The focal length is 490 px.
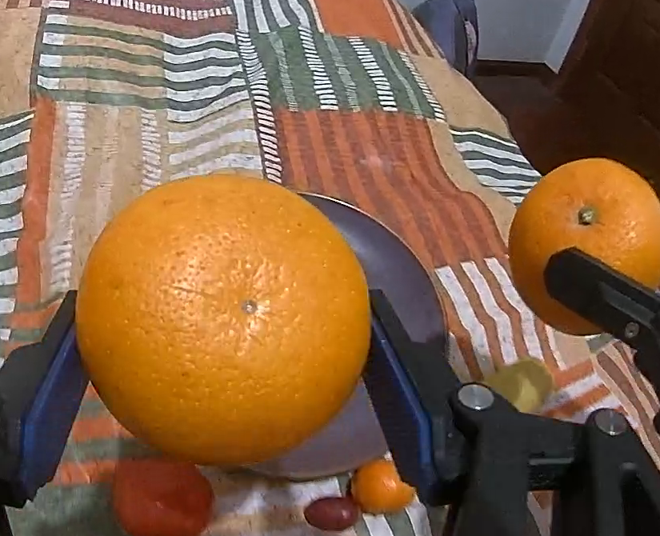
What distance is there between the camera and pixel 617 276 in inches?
5.44

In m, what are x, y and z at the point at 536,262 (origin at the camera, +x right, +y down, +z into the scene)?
(0.075, 0.001, 0.168)

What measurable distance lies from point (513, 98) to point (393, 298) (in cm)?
185.7

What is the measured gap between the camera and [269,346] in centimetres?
8.7

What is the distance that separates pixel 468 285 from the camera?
1.173 feet

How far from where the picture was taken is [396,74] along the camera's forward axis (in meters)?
0.50

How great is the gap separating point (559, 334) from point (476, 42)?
4.279 feet

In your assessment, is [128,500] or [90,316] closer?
[90,316]

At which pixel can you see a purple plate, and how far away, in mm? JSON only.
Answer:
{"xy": [398, 272], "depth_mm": 339}

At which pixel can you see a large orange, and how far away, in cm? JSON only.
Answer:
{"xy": [224, 290], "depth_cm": 8.7}

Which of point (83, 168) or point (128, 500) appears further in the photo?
point (83, 168)

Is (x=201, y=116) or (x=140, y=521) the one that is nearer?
(x=140, y=521)

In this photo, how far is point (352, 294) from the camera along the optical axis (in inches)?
3.98

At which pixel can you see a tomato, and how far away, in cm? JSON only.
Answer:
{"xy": [163, 502], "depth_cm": 19.4}

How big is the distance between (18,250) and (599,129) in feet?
7.24

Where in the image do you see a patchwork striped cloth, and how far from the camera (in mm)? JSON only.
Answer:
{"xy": [146, 106], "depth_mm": 387}

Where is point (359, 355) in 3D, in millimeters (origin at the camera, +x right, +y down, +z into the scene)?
(7, 18, 102)

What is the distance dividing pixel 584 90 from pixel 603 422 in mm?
2273

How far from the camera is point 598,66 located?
1.80 meters

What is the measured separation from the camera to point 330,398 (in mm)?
96

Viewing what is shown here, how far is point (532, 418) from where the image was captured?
3.28 inches
